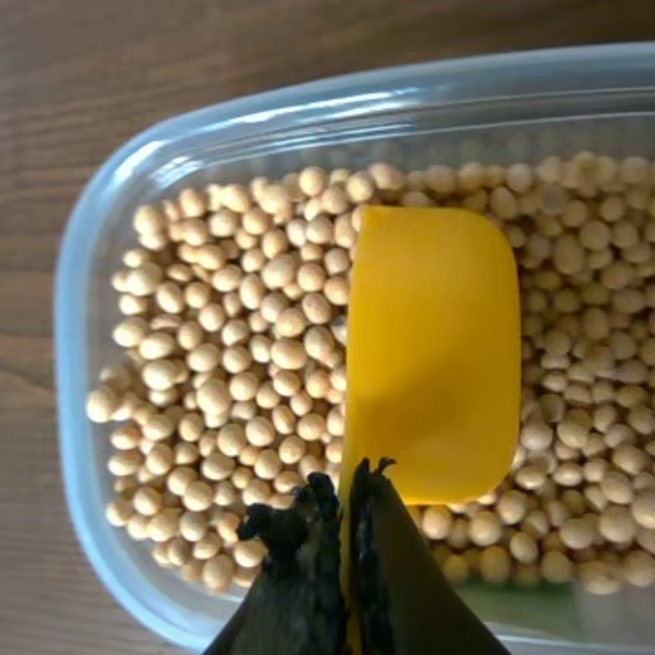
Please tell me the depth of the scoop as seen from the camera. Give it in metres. About 0.110 m.
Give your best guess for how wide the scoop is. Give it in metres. About 0.033 m.
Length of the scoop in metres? About 0.058 m.
